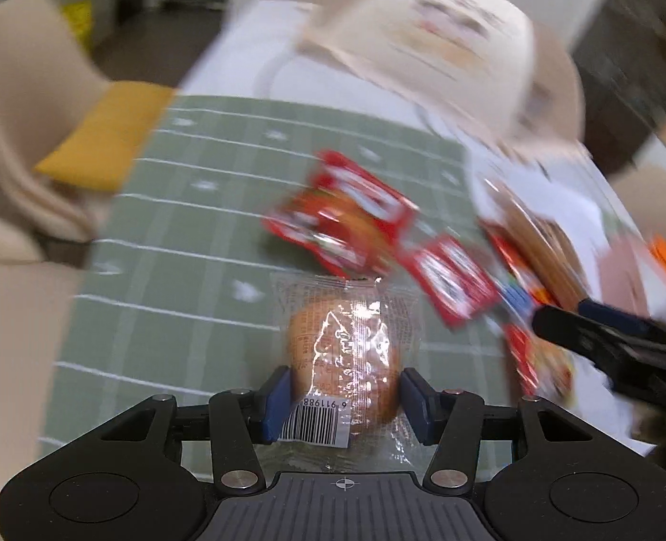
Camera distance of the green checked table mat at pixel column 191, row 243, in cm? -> ~24.2 cm.
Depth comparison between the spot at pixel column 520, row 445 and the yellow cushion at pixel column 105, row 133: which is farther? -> The yellow cushion at pixel column 105, row 133.
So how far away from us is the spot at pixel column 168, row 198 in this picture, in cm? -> ~25.9 cm.
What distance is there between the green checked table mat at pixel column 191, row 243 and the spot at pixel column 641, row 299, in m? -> ~0.441 m.
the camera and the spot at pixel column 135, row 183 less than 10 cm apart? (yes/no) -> No.
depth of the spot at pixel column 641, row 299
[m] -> ~0.279 m.
